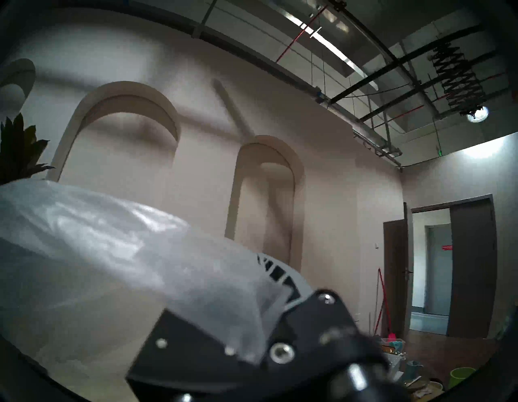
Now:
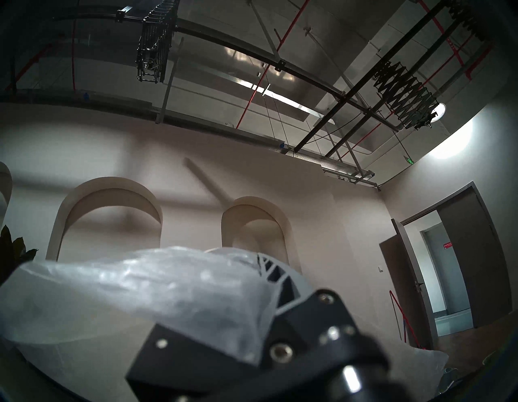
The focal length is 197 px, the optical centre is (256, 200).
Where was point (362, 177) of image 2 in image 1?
[389, 152]
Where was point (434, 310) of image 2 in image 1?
[413, 304]
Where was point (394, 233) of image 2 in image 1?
[401, 217]
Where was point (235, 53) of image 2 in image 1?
out of view
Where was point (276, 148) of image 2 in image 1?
[312, 95]
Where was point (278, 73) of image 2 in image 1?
[333, 19]
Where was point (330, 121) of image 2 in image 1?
[372, 84]
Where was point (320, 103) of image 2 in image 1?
[368, 62]
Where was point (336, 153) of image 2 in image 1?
[370, 120]
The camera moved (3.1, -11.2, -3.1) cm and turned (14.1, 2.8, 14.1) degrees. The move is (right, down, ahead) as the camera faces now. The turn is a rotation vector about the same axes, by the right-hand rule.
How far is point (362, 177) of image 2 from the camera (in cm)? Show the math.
Same point in image 1: (389, 152)
Lens distortion: too large to triangulate
Depth ≈ 361.5 cm
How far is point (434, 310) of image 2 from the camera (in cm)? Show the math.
Same point in image 1: (413, 304)
Lens distortion: too large to triangulate
Depth ≈ 359.3 cm
